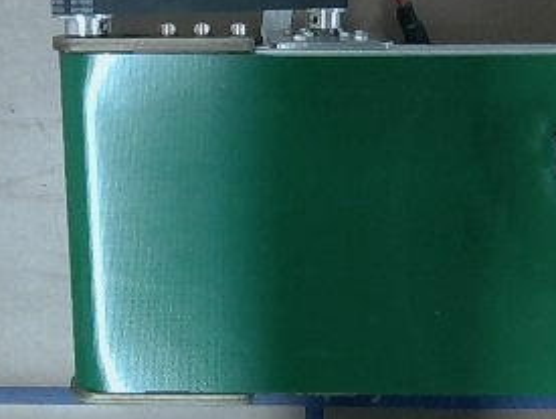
lens-to-point at (263, 67) distance: 0.375 m.
Euclidean distance the point at (443, 324) to the point at (241, 35): 0.150 m.
estimated 3D distance, the point at (524, 61) to the point at (116, 100): 0.164 m.
direct distance the point at (269, 164)–the point at (100, 270): 0.085 m.
the point at (524, 61) distance from viewpoint: 0.379 m.
